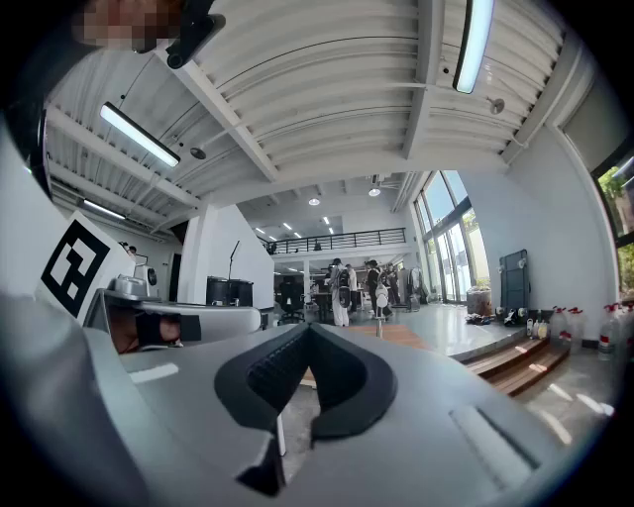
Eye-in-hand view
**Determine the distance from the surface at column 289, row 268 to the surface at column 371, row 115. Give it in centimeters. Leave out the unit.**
698.8

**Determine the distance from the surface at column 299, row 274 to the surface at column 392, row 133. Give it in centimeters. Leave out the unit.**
683.6

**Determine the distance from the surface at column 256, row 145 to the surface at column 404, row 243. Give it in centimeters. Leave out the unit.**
727.2

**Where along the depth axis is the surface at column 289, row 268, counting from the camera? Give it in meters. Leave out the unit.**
7.527

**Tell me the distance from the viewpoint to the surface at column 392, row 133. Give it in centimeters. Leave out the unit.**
145.2

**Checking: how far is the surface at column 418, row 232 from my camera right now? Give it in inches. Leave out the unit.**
228.2

